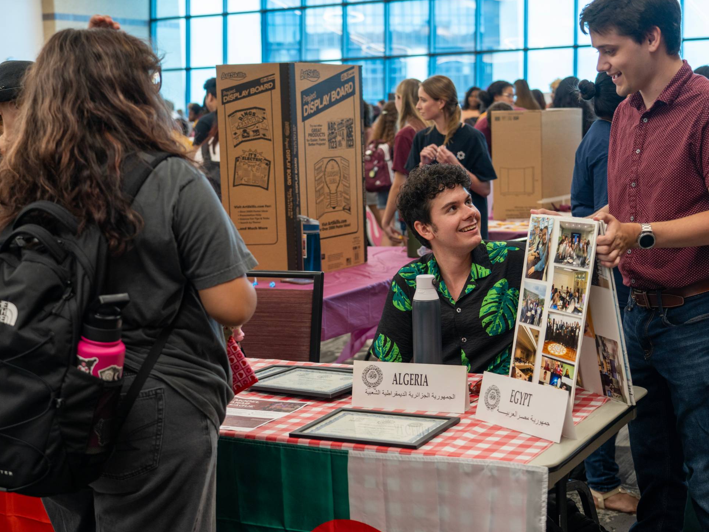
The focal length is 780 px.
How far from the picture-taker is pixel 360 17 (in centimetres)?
1451

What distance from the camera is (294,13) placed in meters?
15.0

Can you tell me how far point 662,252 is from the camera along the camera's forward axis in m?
1.62

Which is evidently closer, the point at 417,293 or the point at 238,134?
the point at 417,293

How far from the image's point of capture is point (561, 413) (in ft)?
4.59

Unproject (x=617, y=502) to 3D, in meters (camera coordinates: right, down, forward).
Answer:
(0.89, 0.80, 2.60)

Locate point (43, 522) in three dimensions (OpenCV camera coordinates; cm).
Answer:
(-70, 58, 178)

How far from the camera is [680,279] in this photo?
62.9 inches

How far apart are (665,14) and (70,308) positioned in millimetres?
1249

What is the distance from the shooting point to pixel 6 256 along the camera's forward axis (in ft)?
3.70

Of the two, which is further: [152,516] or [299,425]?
[299,425]

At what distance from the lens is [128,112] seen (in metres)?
1.19

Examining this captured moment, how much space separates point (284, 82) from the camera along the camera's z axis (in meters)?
3.01

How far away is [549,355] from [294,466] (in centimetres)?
54

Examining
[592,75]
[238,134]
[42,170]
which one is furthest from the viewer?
[592,75]

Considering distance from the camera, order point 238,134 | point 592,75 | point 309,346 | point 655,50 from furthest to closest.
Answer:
1. point 592,75
2. point 238,134
3. point 309,346
4. point 655,50

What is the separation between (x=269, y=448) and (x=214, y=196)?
57 centimetres

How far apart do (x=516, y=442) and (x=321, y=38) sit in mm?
14333

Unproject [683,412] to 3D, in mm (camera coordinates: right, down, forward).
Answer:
(716, 319, 1683)

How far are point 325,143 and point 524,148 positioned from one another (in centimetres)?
175

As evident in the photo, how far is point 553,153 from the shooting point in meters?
4.54

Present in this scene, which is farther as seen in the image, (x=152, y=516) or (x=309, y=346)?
(x=309, y=346)

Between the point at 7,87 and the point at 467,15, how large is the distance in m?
12.7
